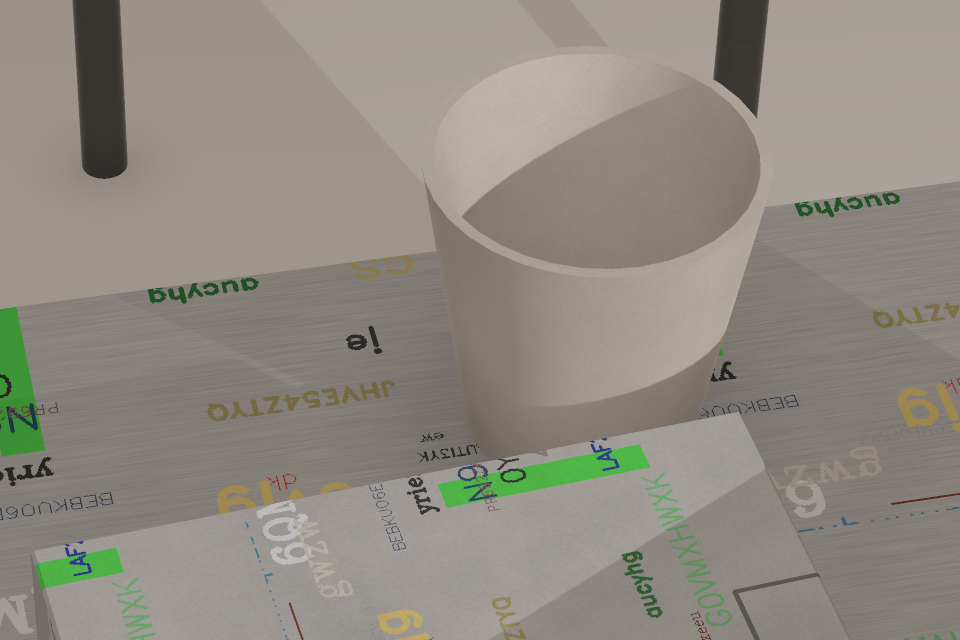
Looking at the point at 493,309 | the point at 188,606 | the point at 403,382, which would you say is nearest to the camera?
the point at 188,606

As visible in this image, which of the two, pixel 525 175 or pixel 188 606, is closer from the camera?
pixel 188 606

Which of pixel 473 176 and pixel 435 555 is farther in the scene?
pixel 473 176

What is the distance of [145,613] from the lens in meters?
0.826

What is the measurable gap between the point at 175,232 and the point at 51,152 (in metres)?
0.107

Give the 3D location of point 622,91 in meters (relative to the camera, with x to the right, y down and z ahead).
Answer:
(0.036, -0.057, 0.948)

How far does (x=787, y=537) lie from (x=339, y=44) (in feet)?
5.195

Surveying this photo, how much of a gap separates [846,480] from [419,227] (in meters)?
1.335

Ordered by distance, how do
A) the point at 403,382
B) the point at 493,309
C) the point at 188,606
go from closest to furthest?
1. the point at 188,606
2. the point at 493,309
3. the point at 403,382

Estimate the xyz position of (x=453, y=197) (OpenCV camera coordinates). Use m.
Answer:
(-0.007, -0.030, 0.937)

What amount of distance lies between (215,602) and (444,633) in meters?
0.051

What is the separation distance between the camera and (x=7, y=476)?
0.950 m

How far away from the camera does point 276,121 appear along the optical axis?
92.54 inches

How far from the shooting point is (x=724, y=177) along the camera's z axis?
3.082ft

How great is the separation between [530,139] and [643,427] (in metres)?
0.080

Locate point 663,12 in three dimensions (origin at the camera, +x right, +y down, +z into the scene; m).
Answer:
(0.118, -0.198, 2.440)

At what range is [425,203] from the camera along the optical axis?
2299 millimetres

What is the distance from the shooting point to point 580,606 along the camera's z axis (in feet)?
2.725

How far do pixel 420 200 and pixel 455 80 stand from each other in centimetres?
11.6

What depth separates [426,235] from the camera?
7.472 ft

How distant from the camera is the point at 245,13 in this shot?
2427 mm

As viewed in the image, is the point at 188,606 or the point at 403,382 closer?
the point at 188,606

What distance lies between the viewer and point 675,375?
0.923 meters
